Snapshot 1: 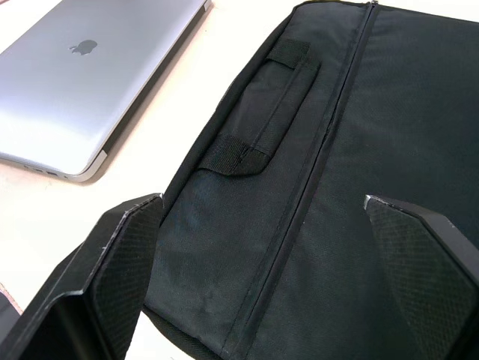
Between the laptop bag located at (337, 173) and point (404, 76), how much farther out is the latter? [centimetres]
4.5 cm
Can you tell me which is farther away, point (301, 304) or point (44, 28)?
point (44, 28)
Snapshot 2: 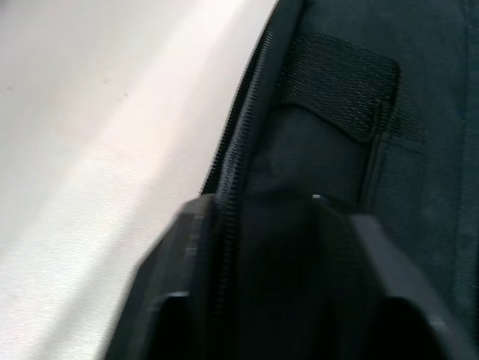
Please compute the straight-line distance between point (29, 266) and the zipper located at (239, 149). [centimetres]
8.8 cm
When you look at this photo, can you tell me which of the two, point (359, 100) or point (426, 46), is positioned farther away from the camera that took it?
point (426, 46)
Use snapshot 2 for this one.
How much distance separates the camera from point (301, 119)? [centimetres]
11.4 cm
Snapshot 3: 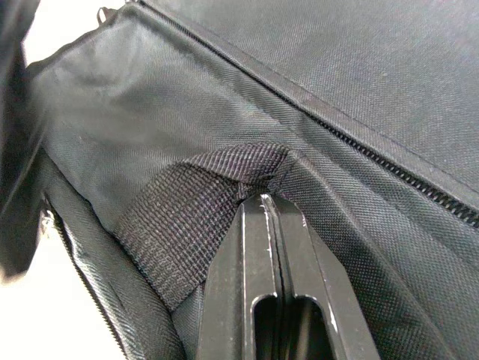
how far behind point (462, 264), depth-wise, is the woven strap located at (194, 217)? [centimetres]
2.3 cm
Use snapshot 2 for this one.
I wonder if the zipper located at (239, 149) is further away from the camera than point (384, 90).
no
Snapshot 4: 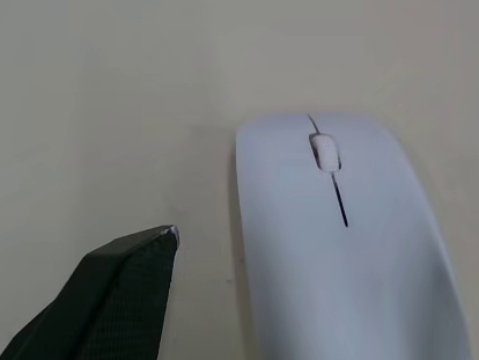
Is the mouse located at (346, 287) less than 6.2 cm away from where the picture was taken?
no
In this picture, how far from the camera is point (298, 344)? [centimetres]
10.3 cm
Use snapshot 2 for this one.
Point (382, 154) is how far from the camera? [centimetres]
11.5 cm
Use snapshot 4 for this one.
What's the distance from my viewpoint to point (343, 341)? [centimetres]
10.0 cm
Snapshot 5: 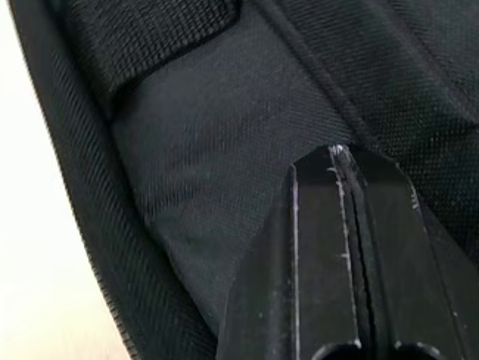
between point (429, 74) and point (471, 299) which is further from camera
point (429, 74)
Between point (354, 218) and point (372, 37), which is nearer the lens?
point (354, 218)
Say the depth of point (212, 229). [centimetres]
10.9 cm
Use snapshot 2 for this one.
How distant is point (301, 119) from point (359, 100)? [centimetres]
2.6 cm
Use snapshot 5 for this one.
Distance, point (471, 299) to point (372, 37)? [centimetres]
5.5 cm
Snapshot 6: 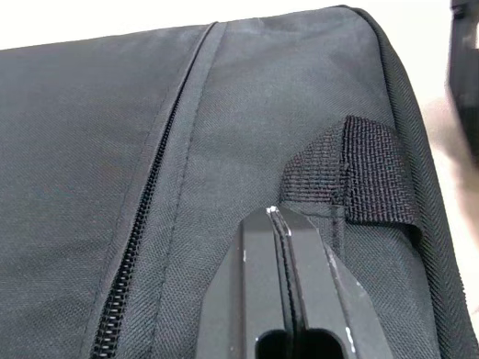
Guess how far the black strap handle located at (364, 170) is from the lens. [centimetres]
11.4 cm
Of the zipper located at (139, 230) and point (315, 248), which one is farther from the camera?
the zipper located at (139, 230)
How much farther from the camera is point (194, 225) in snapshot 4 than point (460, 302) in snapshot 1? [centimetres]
7.7 cm
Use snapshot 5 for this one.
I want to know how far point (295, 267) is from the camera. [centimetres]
6.5 cm
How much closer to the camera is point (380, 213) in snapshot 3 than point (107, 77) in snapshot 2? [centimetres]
4.7 cm
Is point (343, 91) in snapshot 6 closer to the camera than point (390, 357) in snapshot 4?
no
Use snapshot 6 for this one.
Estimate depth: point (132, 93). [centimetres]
16.3 cm
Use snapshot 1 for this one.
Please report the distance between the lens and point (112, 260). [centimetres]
6.4 cm
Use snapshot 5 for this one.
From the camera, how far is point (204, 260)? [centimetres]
10.7 cm
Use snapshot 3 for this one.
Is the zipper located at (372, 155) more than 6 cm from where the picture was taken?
yes
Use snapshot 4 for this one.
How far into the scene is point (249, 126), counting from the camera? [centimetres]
16.0 cm
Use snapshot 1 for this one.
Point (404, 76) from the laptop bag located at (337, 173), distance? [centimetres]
12.9 cm
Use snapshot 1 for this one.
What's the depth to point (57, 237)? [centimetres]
23.6 cm
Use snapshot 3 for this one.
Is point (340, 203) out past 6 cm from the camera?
yes
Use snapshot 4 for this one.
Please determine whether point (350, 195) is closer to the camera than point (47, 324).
no
